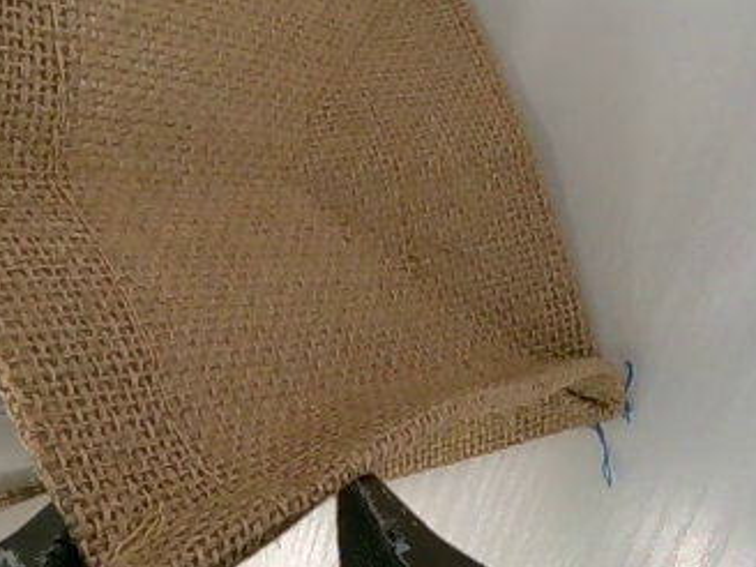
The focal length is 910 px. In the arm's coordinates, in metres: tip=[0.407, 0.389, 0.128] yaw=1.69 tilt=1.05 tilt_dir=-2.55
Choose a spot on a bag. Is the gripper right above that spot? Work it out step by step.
Bag: at (227, 185)
Spot straight below the gripper: (492, 432)
Error right in the image ≈ -0.004 m
Error up in the image ≈ 0.049 m
Image right, in the arm's axes = (cos(yaw), sin(yaw)) = (cos(1.69), sin(1.69)) = (-0.119, 0.993)
Image up, in the arm's axes = (-sin(yaw), cos(yaw)) = (-0.993, -0.119)
Move = error right × image right + error up × image up = -0.004 × (-0.119, 0.993) + 0.049 × (-0.993, -0.119) = (-0.048, -0.010) m
New position = tip + move = (0.407, 0.389) + (-0.048, -0.010) = (0.359, 0.379) m
Distance to move = √((-0.048)² + (-0.010)²) = 0.049 m
Lined up (within 0.02 m)? 0.049 ≥ 0.02, so no
